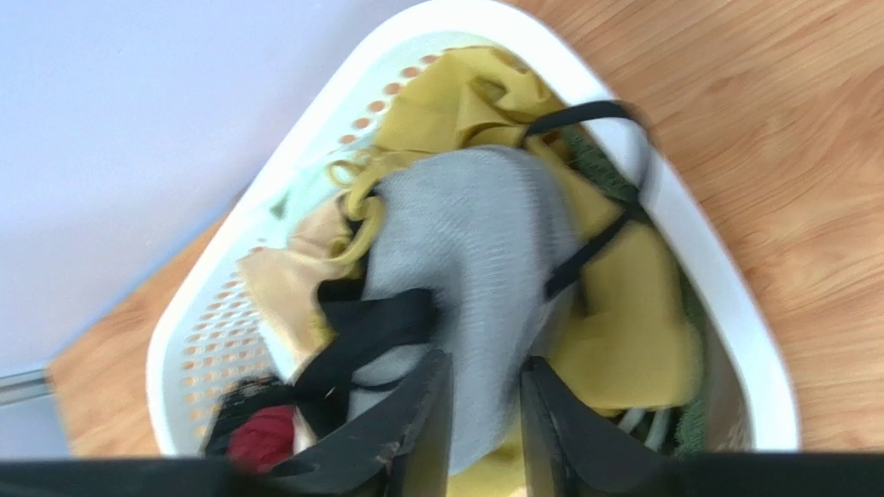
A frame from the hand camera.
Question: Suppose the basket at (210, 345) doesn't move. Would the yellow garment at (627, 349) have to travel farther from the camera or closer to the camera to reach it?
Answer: Farther

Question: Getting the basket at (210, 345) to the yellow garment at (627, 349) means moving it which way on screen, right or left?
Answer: Right

